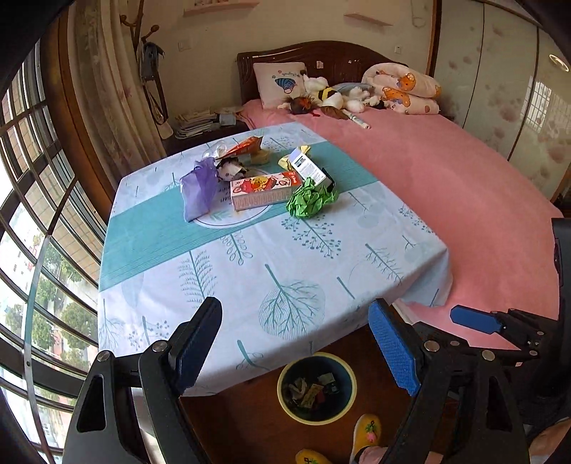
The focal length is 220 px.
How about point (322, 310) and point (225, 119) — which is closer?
point (322, 310)

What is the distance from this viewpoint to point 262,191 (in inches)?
15.83

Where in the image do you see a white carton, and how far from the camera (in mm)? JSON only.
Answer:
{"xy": [306, 167], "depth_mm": 424}

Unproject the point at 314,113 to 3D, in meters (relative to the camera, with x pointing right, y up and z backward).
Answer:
(0.119, 0.793, -1.157)

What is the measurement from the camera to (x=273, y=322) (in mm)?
285

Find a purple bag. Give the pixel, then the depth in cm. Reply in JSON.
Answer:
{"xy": [198, 188], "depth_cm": 38.0}

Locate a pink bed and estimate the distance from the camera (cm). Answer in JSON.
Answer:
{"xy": [464, 199], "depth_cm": 66.6}

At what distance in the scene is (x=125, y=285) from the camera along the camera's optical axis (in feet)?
1.025

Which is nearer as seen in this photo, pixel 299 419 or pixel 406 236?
pixel 406 236

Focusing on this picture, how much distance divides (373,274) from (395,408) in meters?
0.788

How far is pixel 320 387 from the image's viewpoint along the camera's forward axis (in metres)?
0.713

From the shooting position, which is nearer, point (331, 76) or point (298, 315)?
point (298, 315)

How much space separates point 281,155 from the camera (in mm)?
558

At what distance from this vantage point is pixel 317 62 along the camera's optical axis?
1285mm

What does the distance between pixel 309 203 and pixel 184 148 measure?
1151mm

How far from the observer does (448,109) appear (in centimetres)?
180.5

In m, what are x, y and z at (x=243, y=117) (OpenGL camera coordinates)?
(-0.336, 0.821, -1.223)

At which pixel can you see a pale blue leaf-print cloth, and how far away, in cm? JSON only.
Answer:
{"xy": [271, 271], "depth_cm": 33.7}

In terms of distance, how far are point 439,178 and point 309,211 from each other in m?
0.709

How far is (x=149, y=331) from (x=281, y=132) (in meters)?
0.670

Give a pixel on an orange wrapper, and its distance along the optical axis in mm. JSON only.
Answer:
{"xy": [246, 145], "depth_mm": 434}

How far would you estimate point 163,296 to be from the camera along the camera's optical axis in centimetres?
30.6

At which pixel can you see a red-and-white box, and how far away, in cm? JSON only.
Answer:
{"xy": [265, 188], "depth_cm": 40.2}
